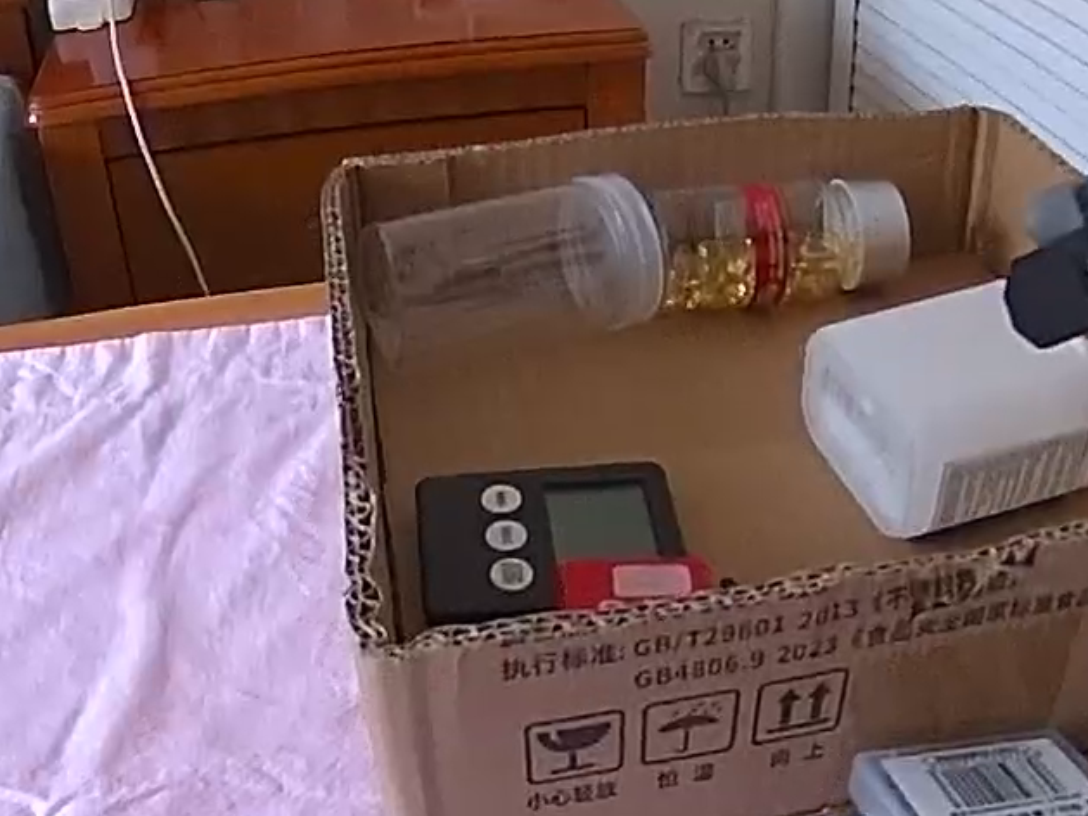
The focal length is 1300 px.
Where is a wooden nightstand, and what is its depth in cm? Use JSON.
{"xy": [352, 109], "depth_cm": 93.7}
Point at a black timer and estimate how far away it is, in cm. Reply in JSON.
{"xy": [550, 533], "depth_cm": 33.5}
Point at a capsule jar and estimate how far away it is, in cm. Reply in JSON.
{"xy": [767, 239], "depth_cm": 41.2}
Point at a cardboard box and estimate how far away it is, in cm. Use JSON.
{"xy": [922, 732], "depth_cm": 26.6}
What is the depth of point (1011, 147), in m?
0.42
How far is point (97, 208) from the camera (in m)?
0.96
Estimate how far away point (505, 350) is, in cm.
43.1
